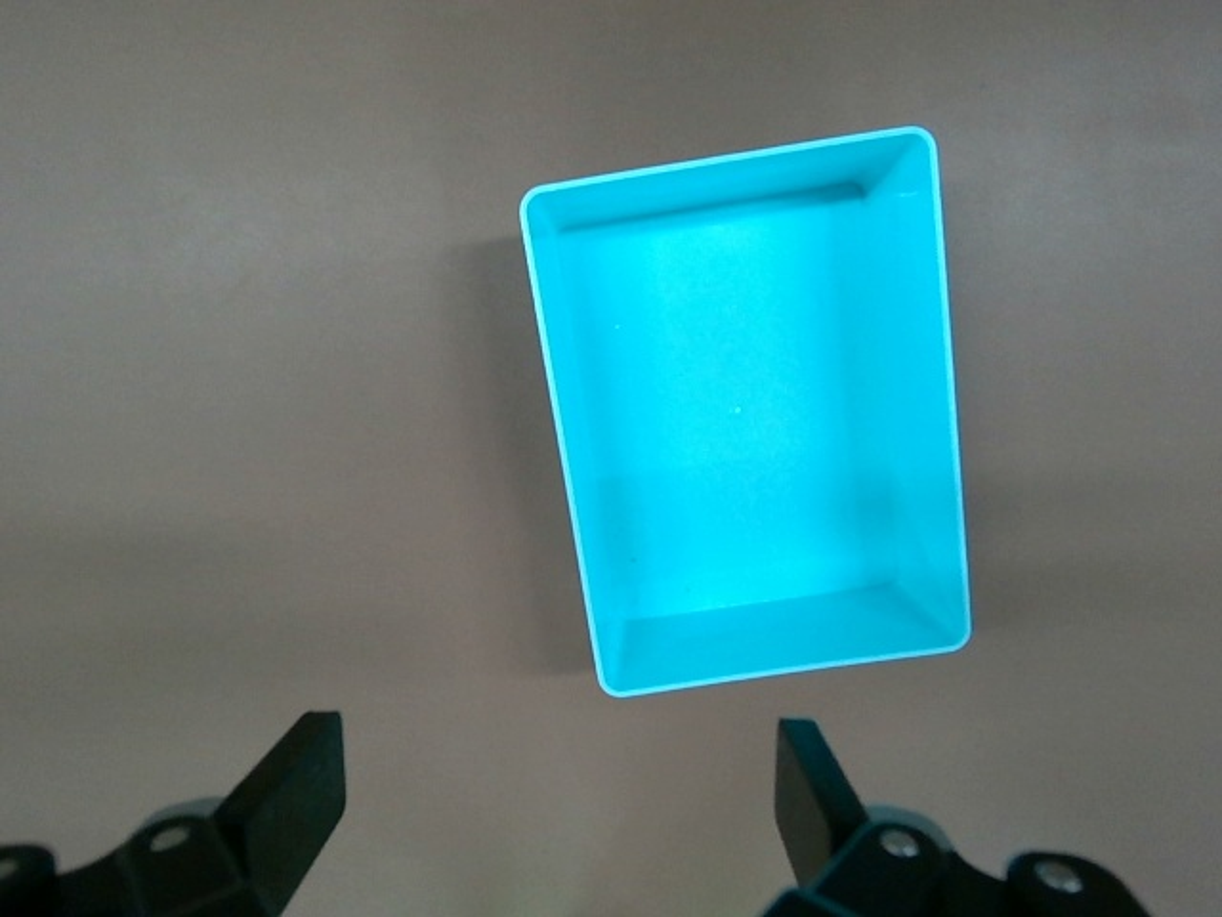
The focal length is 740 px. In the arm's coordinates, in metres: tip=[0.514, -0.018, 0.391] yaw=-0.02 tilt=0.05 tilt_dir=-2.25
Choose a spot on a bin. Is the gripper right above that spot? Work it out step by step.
Bin: pixel (755, 409)
Spot straight below the gripper: (611, 460)
Error right in the image: about 0.105 m
Error up in the image: about 0.036 m
Image right, in the arm's axes = (cos(yaw), sin(yaw)) = (cos(-0.02), sin(-0.02)) = (1.000, -0.020)
Image up, in the arm's axes = (-sin(yaw), cos(yaw)) = (0.020, 1.000)
Move = error right * image right + error up * image up = 0.105 * (1.000, -0.020) + 0.036 * (0.020, 1.000) = (0.106, 0.034) m
Goal = tip + move = (0.514, -0.018) + (0.106, 0.034) = (0.620, 0.016) m
Distance to move = sqrt(0.106^2 + 0.034^2) = 0.111 m
Lined up (within 0.02 m)? 0.111 >= 0.02, so no
